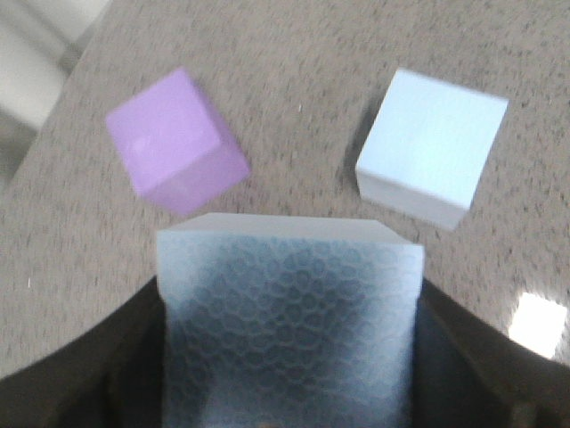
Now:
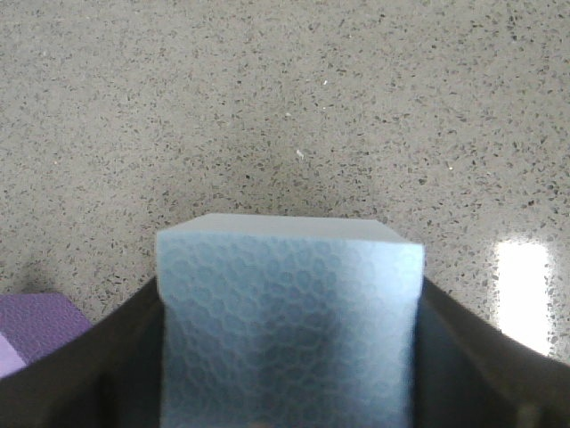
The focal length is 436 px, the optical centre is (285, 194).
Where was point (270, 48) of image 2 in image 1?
out of view
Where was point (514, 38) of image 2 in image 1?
out of view
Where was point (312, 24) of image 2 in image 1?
out of view
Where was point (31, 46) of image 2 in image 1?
out of view
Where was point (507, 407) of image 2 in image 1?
on the gripper
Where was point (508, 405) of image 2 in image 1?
on the gripper
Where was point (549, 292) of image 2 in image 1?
out of view
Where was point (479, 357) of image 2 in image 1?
on the gripper
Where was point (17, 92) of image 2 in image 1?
out of view
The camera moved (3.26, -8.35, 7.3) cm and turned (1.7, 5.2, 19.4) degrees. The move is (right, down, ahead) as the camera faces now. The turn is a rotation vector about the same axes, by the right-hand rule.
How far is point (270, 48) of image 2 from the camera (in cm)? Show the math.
Match in image 1: out of view, so can't triangulate
Estimated depth: about 26.0 cm
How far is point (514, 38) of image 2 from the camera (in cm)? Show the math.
Match in image 1: out of view, so can't triangulate
Estimated depth: about 22.9 cm
